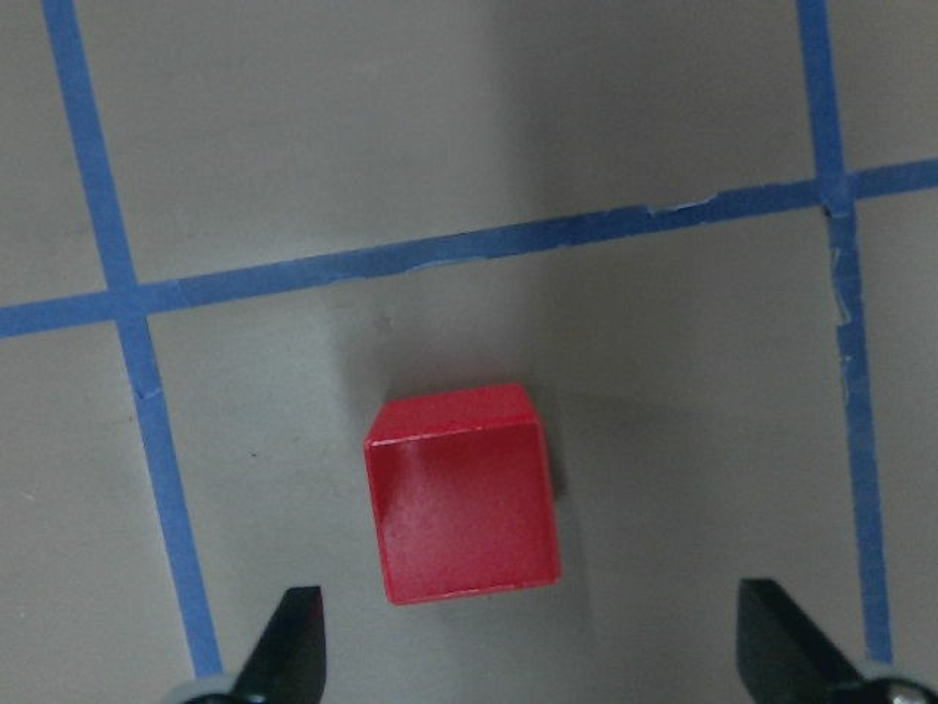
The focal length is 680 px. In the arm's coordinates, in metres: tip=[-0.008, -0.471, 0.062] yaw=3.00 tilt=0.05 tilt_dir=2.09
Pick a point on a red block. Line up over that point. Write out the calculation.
Red block: pixel (458, 461)
Where the gripper would land: (515, 551)
Gap right in the picture: about -0.015 m
Gap up in the picture: about 0.025 m
Picture right, in the arm's axes = (cos(yaw), sin(yaw)) = (cos(3.00), sin(3.00)) = (-0.990, 0.141)
Picture up, in the arm's axes = (-sin(yaw), cos(yaw)) = (-0.141, -0.990)
Move = gap right * picture right + gap up * picture up = -0.015 * (-0.990, 0.141) + 0.025 * (-0.141, -0.990) = (0.011, -0.027) m
Target = tip + move = (-0.008, -0.471) + (0.011, -0.027) = (0.003, -0.498) m
Distance to move = sqrt(0.011^2 + (-0.027)^2) = 0.029 m
Lined up before the move (within 0.02 m)? 0.029 >= 0.02, so no
